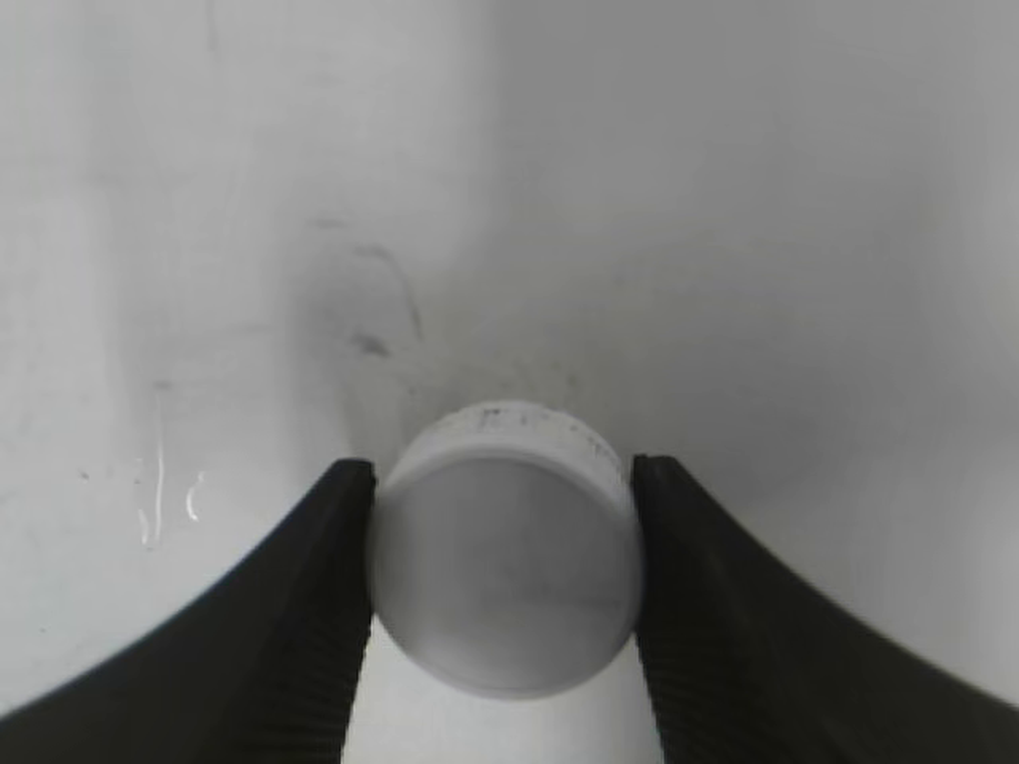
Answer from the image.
the cap @ [507, 549] width, estimated (centimeters) = 4
